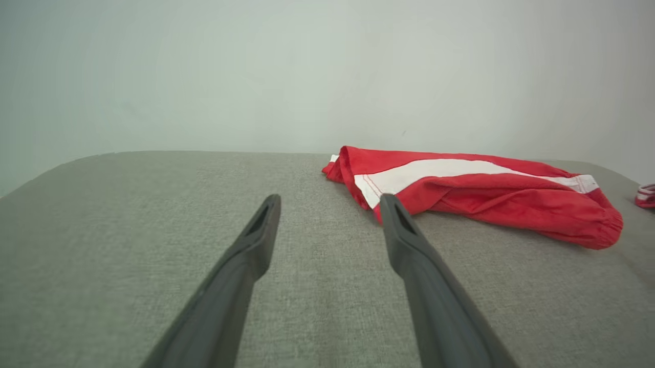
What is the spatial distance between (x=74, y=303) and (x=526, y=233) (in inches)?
15.10

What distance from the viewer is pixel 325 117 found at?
52.3 centimetres

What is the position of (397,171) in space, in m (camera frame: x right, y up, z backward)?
(0.073, 0.032, -0.257)

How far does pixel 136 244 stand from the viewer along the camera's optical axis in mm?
198

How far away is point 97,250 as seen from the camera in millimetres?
190

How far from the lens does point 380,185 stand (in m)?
0.244

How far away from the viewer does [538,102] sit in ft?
1.813

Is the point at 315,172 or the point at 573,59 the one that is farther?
the point at 573,59

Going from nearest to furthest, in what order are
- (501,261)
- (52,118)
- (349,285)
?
(349,285), (501,261), (52,118)

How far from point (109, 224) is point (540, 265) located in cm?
38.4

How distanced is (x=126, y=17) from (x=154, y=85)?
111 millimetres

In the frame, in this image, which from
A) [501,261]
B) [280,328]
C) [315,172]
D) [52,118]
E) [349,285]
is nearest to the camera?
[280,328]

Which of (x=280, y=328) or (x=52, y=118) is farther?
(x=52, y=118)

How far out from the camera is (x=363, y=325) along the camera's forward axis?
6.44 inches

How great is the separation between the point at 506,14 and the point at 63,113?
865mm

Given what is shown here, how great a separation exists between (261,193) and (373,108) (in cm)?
35.8

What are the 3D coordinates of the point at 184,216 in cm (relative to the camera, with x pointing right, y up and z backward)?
(-13.0, -1.2, -23.0)

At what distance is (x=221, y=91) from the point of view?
471 millimetres

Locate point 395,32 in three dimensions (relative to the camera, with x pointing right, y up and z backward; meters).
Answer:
(0.130, 0.321, -0.456)

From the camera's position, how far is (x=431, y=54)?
481 mm

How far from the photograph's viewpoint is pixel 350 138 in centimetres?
55.2

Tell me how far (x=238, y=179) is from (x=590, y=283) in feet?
1.175

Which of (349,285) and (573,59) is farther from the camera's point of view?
(573,59)
